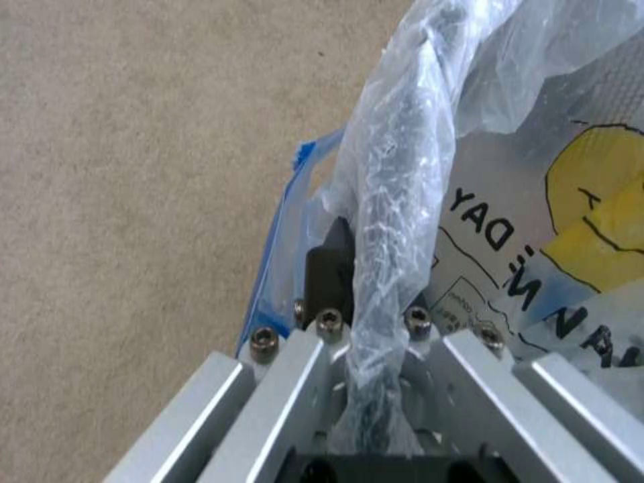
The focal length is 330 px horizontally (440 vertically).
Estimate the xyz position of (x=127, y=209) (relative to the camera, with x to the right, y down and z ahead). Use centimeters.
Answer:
(-25.0, -3.4, 41.7)

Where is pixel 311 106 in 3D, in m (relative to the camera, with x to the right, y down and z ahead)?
(-0.020, -0.178, 0.563)

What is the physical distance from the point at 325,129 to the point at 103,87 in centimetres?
33.4

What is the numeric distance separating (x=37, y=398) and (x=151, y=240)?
16.6cm

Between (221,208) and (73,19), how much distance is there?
0.357 metres

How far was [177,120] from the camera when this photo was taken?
485 millimetres

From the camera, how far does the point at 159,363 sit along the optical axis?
37.6 cm

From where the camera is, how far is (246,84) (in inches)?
21.66

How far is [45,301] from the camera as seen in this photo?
1.192 feet

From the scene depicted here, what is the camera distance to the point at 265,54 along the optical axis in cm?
58.4

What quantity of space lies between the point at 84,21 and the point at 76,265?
338mm

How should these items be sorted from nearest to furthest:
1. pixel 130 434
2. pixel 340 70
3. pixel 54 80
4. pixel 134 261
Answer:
pixel 130 434 < pixel 134 261 < pixel 54 80 < pixel 340 70

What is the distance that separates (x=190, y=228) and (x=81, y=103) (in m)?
0.211

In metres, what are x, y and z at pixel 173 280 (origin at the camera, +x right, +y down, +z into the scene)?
(-0.187, 0.033, 0.407)

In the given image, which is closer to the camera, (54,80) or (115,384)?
(115,384)

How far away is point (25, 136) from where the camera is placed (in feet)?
1.393

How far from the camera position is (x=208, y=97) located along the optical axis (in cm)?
52.0

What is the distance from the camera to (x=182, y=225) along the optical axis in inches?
17.01

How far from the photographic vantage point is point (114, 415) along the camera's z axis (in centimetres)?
35.0

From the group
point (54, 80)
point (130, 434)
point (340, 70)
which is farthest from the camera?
point (340, 70)

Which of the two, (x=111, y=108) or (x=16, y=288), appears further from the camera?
(x=111, y=108)

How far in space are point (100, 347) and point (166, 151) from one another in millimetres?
211

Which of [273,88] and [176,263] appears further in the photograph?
[273,88]
